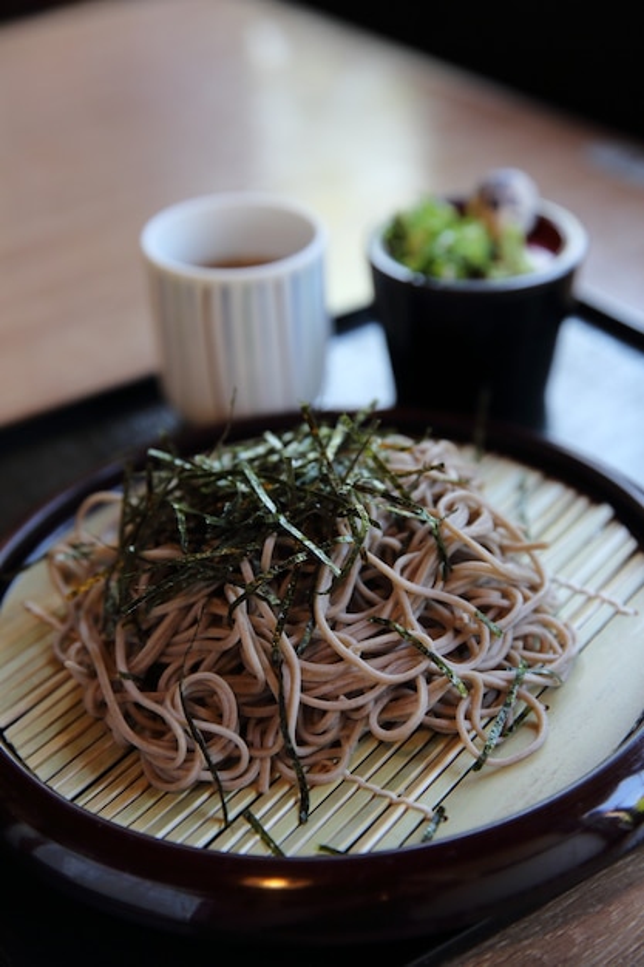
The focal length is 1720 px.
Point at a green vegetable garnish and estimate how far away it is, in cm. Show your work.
Position in the image: (454, 243)
Opposite edges: (386, 229), (528, 258)
Span in the image = sqrt((528 - 386)^2 + (258 - 229)^2) = 145 px
Real span: about 5.8 cm
Depth = focal length * real span / span in the image = 1720 * 5.8 / 145 = 68.8 cm
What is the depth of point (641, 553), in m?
0.58
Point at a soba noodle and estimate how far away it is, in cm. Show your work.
Position in the image: (305, 610)
Opposite edges: (54, 620), (550, 601)
Span in the image = sqrt((550 - 54)^2 + (620 - 601)^2) = 496 px
Real span: about 15.6 cm
Depth = focal length * real span / span in the image = 1720 * 15.6 / 496 = 54.1 cm
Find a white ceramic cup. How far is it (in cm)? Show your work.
Position in the image: (237, 303)
Opposite edges: (227, 195), (246, 414)
Span in the image = sqrt((246 - 227)^2 + (414 - 195)^2) = 220 px
Real span: about 8.6 cm
Depth = focal length * real span / span in the image = 1720 * 8.6 / 220 = 67.2 cm
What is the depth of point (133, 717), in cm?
53.3
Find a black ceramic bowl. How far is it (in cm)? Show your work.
Position in the image: (479, 326)
Opposite edges: (394, 371), (586, 251)
Span in the image = sqrt((586 - 394)^2 + (371 - 251)^2) = 226 px
Real span: about 8.8 cm
Depth = focal length * real span / span in the image = 1720 * 8.8 / 226 = 67.0 cm
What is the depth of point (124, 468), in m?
0.61
